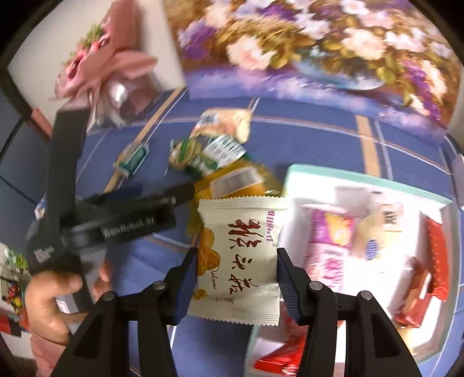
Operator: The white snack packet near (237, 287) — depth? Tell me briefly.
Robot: Roughly 4.0 in from the viewpoint.
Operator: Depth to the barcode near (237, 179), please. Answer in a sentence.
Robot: Its depth is about 6.9 in.
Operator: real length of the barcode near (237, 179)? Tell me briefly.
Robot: 2.0 in.
